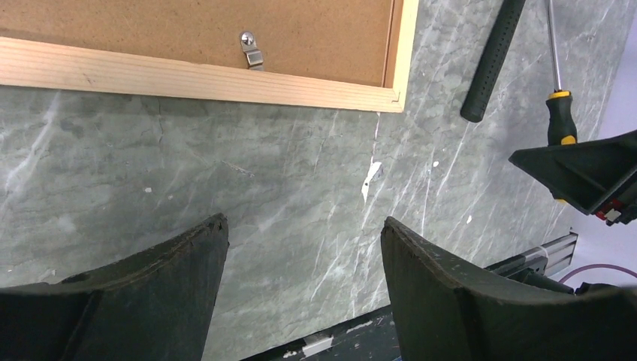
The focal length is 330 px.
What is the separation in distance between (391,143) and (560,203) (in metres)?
0.47

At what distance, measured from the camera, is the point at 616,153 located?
0.851 ft

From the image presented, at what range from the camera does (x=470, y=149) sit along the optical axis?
32.5cm

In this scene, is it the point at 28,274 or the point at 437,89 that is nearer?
the point at 28,274

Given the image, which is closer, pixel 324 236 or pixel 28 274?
pixel 28 274

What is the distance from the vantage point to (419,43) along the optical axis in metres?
0.24

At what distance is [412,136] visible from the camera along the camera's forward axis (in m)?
0.26

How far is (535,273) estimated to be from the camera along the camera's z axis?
484 mm

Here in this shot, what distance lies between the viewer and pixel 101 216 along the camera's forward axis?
0.14 metres

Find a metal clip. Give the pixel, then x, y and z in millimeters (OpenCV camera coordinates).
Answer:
[252,49], at (-32, -64, 156)

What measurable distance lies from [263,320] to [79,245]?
12.0cm

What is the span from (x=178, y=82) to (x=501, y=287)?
0.13 metres

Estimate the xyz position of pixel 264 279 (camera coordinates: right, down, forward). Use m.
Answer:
(-0.034, 0.062, 0.208)

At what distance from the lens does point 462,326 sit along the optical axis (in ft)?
0.22

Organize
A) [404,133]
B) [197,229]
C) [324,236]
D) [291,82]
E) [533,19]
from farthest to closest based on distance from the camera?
[533,19], [404,133], [324,236], [291,82], [197,229]

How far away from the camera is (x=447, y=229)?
0.34 metres

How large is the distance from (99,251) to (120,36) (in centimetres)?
9.4

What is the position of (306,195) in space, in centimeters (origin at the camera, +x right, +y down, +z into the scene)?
(-0.7, 0.9, 21.2)
